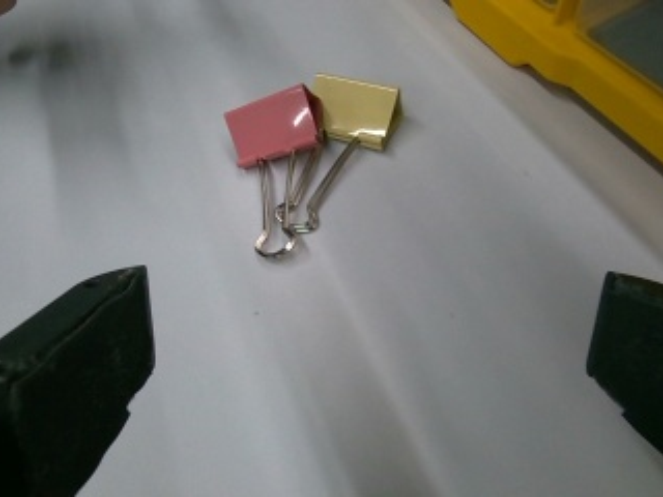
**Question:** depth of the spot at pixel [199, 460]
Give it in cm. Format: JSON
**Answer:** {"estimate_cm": 15}

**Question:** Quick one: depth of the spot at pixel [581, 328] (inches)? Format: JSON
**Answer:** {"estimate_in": 6}

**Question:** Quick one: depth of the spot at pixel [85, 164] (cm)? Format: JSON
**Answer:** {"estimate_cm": 24}

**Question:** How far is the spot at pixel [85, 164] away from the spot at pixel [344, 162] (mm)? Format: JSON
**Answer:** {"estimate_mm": 141}

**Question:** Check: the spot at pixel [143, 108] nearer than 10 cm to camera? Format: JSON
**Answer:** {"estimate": false}

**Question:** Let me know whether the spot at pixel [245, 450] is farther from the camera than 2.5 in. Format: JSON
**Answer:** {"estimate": true}

